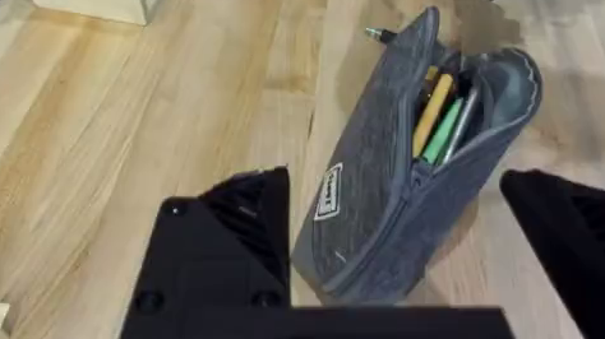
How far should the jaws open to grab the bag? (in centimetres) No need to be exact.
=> 9cm or so.
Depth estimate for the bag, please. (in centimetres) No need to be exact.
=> It's 25cm away.
